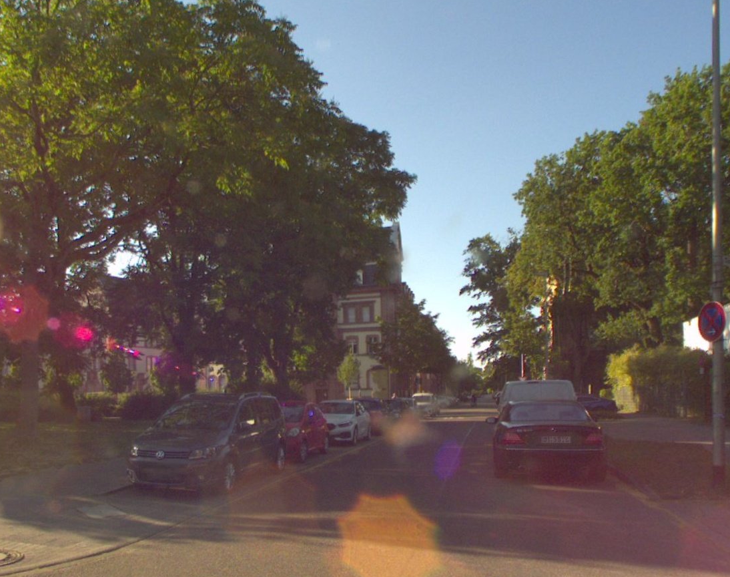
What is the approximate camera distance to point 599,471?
11.7 meters

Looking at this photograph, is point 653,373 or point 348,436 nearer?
point 348,436

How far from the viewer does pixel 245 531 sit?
7159 mm

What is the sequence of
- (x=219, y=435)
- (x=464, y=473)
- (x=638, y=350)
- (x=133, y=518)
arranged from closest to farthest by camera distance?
(x=133, y=518) → (x=219, y=435) → (x=464, y=473) → (x=638, y=350)

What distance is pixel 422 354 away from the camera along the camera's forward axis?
145 ft

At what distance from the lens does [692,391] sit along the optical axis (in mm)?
34427

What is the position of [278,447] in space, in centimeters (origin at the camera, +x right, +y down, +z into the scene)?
(-181, 316, 1263)

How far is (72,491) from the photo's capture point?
9450 millimetres

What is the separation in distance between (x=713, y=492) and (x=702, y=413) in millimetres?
22461

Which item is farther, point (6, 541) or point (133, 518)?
point (133, 518)

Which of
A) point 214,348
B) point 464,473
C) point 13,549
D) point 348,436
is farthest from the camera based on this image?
point 214,348

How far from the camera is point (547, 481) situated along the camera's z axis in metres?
11.5

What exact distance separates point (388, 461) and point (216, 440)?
644 cm

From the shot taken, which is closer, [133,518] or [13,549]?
[13,549]

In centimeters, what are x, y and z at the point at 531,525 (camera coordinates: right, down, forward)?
(184, 272, 760)

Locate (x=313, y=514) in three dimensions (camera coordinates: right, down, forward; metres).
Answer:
(-0.72, 2.94, 8.23)

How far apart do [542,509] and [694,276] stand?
4700cm

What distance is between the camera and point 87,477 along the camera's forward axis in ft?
35.8

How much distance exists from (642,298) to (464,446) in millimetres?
37838

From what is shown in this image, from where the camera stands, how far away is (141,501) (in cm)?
901

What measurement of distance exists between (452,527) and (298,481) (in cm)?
488

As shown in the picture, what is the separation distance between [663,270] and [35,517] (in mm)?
54347

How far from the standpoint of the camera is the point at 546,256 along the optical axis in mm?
55760
